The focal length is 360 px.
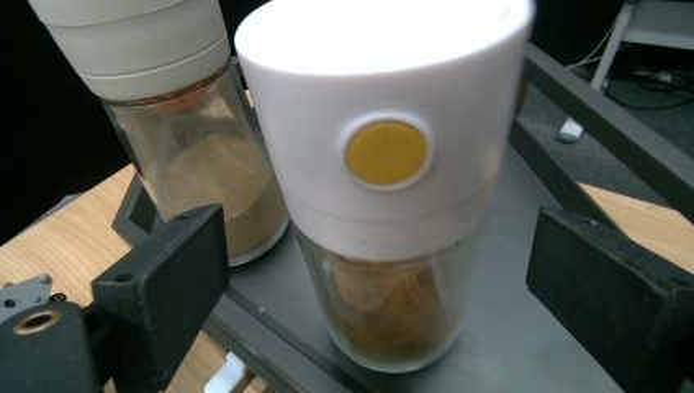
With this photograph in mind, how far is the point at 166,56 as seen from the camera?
0.138 metres

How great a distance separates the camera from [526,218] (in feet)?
0.745

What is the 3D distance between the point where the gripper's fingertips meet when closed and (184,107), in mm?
97

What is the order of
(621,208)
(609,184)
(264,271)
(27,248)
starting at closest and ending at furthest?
(264,271), (621,208), (27,248), (609,184)

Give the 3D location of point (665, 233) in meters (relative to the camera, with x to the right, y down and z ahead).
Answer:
(0.269, 0.031, 0.298)

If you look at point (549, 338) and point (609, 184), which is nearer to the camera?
point (549, 338)

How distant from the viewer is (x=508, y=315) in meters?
0.186

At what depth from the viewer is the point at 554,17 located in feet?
6.707

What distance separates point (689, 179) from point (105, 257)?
0.412m

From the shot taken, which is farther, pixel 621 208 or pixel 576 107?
pixel 621 208

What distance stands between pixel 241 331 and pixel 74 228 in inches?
12.02

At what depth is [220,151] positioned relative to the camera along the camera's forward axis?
16.7 cm

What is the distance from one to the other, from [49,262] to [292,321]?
0.284m

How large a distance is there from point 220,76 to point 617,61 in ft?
8.437

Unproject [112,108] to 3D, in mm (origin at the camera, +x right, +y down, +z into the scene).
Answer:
(-100, -37, 151)

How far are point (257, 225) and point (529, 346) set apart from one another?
0.153 metres

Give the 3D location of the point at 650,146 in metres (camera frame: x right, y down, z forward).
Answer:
(0.136, -0.022, 0.158)

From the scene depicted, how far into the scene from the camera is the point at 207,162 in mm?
166

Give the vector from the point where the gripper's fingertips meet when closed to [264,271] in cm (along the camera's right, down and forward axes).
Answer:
(-5.8, 3.8, 10.2)

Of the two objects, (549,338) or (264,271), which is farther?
(264,271)

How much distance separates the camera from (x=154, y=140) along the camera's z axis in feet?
0.507

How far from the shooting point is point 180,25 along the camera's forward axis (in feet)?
0.442

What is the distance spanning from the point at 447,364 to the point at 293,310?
0.084 metres

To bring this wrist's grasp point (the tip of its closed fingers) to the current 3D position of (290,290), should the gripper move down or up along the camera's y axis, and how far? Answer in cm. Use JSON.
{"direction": "down", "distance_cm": 4.8}

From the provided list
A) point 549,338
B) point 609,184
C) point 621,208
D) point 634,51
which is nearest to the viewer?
point 549,338

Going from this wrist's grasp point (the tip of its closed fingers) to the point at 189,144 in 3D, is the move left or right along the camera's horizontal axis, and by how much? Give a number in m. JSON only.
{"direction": "left", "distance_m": 0.079}

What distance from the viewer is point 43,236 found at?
0.355m
